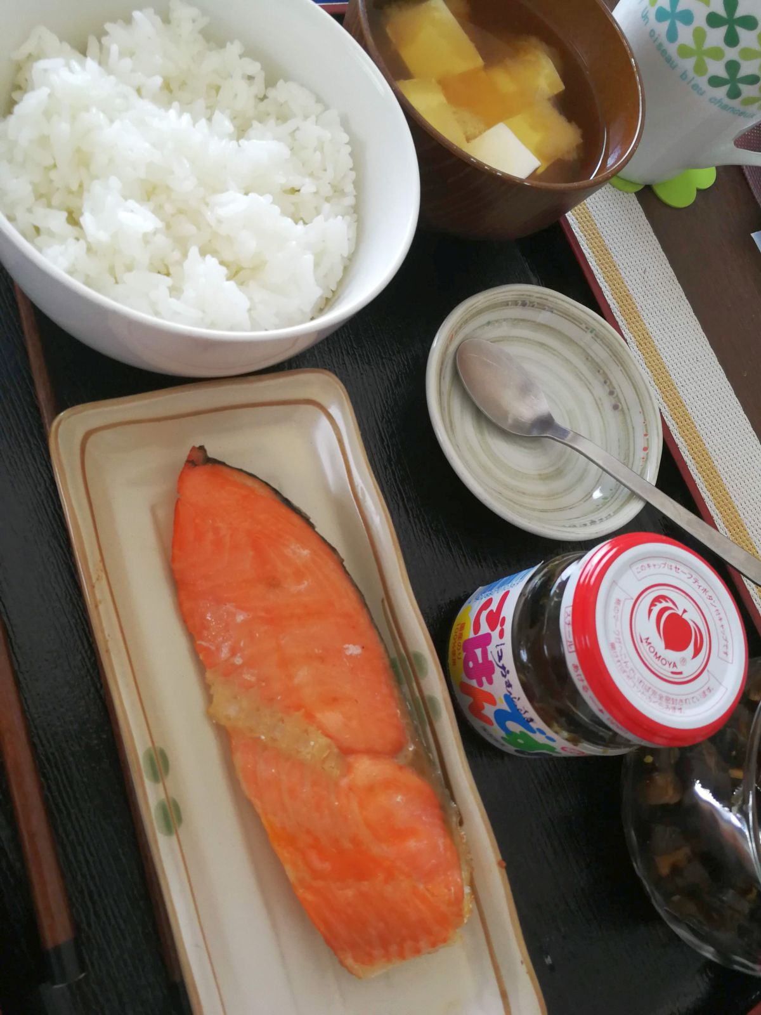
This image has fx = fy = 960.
Query: What's nearer the camera in this picture, the glass jar at (601, 651) or the small round dish?
Result: glass jar
Query: how far between the glass jar at (601, 651) and the red jar cap at (654, 641)
[centimeters] Round it. Number only.
Result: 2
Query: Checking: how far is the red jar cap from my camera right now? [centimeters] Round it. Number only.
Result: 25
Query: Estimate how far from the lens the colorful jar label is. [centimeters] Round it. Number only.
Result: 28
